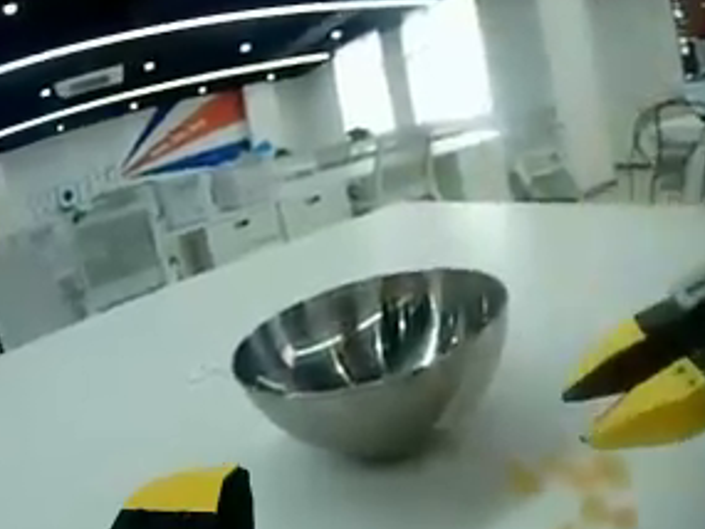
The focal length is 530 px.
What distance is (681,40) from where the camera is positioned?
72.0 centimetres

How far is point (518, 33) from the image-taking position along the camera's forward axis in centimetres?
416.0

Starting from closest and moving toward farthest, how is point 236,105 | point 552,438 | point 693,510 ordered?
point 693,510, point 552,438, point 236,105

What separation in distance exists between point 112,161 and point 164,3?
10.774 ft

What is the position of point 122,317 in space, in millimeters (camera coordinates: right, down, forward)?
(-491, 112, 1021)

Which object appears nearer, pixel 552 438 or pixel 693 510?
pixel 693 510

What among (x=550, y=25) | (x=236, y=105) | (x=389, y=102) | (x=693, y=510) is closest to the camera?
(x=693, y=510)

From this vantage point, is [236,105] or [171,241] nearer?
[171,241]

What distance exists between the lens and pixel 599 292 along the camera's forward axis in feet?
1.752

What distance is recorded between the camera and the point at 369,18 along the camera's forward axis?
5431 millimetres

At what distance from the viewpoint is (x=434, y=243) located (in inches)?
37.28

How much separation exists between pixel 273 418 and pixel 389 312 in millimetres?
159

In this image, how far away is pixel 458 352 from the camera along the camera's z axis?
29.1 centimetres

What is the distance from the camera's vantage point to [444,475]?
0.331m

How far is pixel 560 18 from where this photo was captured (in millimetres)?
3962

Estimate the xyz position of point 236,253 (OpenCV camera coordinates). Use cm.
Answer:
(-60.4, -4.9, 265.7)

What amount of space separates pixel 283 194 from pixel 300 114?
12.379 ft

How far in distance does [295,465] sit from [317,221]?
2.482 meters

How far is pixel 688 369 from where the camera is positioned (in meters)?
0.186

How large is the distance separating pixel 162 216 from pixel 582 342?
2366 millimetres

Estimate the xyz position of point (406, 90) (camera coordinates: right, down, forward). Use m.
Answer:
(0.522, -1.861, 5.441)

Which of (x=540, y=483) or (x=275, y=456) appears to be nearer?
(x=540, y=483)

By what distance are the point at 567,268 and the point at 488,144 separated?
276.7cm
